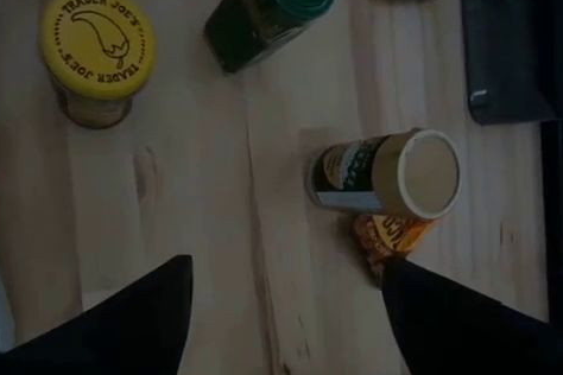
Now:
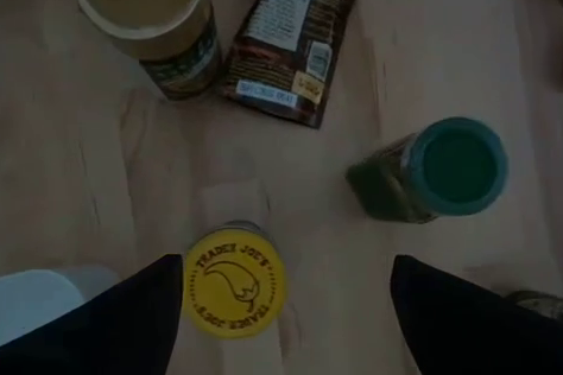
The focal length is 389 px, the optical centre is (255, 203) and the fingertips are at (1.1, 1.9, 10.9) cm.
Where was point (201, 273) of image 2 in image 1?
[67, 18]
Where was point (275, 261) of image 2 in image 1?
[146, 24]
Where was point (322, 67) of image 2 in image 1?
out of view
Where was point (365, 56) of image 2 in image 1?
out of view
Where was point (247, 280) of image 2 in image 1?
[117, 37]
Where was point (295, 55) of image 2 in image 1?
out of view
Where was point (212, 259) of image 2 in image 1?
[79, 6]
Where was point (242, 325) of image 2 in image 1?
[111, 80]
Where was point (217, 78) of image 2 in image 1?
out of view
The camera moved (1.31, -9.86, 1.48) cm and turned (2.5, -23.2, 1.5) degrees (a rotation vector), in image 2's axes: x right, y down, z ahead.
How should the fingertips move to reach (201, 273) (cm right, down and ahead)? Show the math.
In image 1: (67, 18)
Lens distortion: small
Corrected for the turn = (67, 18) rotated by (-2.5, 23.2, -1.5) degrees = (235, 58)
Parallax in y = 58 - 273 = -215 px
Pixels from centre = 58 - 203 = -145 px
Depth = (focal length * move down - pixels from centre * move ahead) / parallax = (389 * (-9.86) - (-145) * 1.48) / (-215) = (-3835.54 - (-214.6)) / (-215) = -3620.94 / (-215) = 16.8 cm
Right of the camera = (x - centre x) * depth / focal length = (201 - 255) * 16.8 / 389 = -2.3 cm
Down from the camera = (y - centre y) * depth / focal length = (273 - 203) * 16.8 / 389 = 3.0 cm
Offset = (right, down, depth) - fingertips = (-2.3, 3.0, 16.8) - (1.1, 1.9, 10.9) = (-3.4, 1.1, 5.9) cm
Would closing now pinch that exact spot? no
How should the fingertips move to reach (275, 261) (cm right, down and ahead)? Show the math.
In image 1: (146, 24)
Lens distortion: small
Corrected for the turn = (146, 24) rotated by (-2.5, 23.2, -1.5) degrees = (303, 50)
Parallax in y = 50 - 261 = -211 px
Pixels from centre = 50 - 203 = -153 px
Depth = (focal length * move down - pixels from centre * move ahead) / parallax = (389 * (-9.86) - (-153) * 1.48) / (-211) = (-3835.54 - (-226.44)) / (-211) = -3609.1 / (-211) = 17.1 cm
Right of the camera = (x - centre x) * depth / focal length = (275 - 255) * 17.1 / 389 = 0.9 cm
Down from the camera = (y - centre y) * depth / focal length = (261 - 203) * 17.1 / 389 = 2.5 cm
Offset = (right, down, depth) - fingertips = (0.9, 2.5, 17.1) - (1.1, 1.9, 10.9) = (-0.2, 0.6, 6.2) cm
Would closing now pinch that exact spot? no
